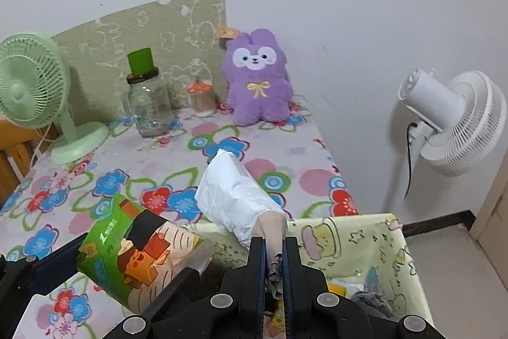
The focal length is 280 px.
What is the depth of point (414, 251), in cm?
109.9
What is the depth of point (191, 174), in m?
0.443
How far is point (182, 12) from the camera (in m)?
0.533
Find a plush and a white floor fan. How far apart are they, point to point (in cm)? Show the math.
Plush: pixel (252, 66), depth: about 53.1 cm
White floor fan: pixel (463, 113), depth: about 52.6 cm
Offset across the image: about 49.1 cm
Depth offset = 53.1 - 52.6 = 0.5 cm
Distance = sqrt(offset across the image^2 + depth offset^2) = sqrt(49.1^2 + 0.5^2) = 49.1 cm
